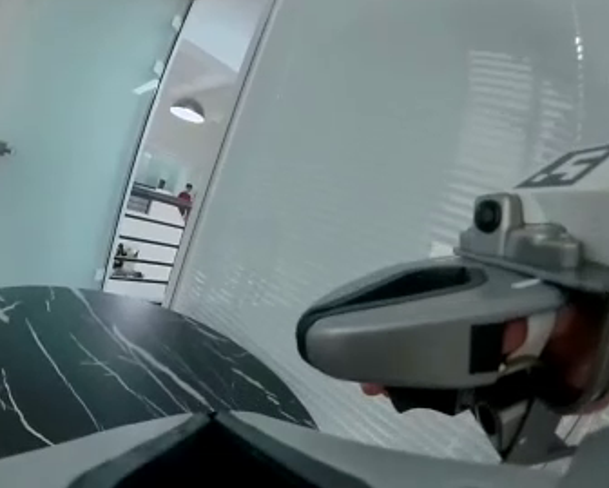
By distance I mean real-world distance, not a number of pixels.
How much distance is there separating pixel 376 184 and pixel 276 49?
2.093 ft

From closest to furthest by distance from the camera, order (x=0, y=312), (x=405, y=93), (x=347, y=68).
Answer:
(x=0, y=312)
(x=405, y=93)
(x=347, y=68)

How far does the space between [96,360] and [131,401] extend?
4.52 inches

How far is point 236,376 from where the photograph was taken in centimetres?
51.7

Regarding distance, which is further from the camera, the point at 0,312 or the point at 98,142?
the point at 98,142

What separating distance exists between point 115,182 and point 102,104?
496mm

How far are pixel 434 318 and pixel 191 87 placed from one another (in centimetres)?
249.7

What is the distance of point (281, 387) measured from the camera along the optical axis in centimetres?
55.9

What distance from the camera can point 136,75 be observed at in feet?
4.554

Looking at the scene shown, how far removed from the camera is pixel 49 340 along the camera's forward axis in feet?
1.062

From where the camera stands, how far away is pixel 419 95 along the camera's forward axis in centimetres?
61.7

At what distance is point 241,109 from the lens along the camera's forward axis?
36.38 inches

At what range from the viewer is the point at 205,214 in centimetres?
92.8

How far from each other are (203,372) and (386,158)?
0.606m

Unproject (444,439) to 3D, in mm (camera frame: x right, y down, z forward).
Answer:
(291, 348, 450)

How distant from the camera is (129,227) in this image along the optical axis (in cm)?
186.3

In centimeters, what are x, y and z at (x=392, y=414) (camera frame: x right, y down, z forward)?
(19.6, 33.1, 51.0)

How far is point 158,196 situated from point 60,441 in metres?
2.069

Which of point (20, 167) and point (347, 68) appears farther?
point (20, 167)

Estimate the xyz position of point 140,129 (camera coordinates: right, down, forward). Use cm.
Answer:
(-99.7, -78.1, 150.6)

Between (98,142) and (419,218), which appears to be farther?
(98,142)

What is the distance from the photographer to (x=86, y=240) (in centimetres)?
136.3

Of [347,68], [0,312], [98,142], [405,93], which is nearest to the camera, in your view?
[0,312]
